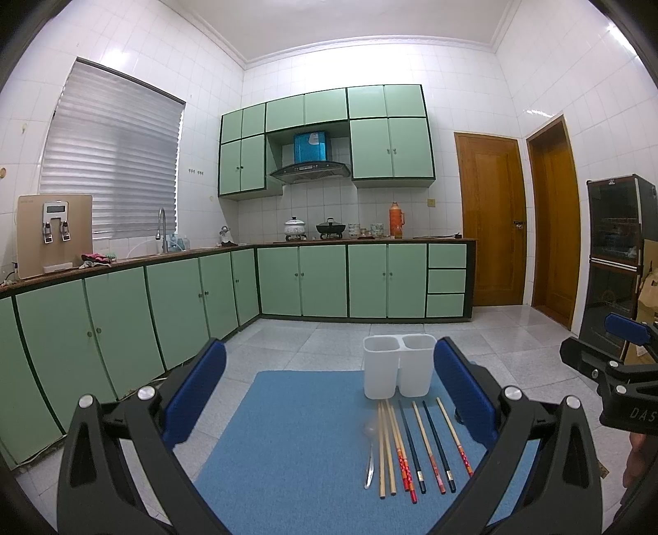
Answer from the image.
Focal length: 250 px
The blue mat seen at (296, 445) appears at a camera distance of 0.35 meters.
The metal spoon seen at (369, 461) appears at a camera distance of 0.31 meters.
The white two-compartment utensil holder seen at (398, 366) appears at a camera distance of 0.46 meters.
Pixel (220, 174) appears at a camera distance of 2.59 meters.
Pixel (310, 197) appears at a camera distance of 2.86 meters.
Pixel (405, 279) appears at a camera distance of 2.22 meters.
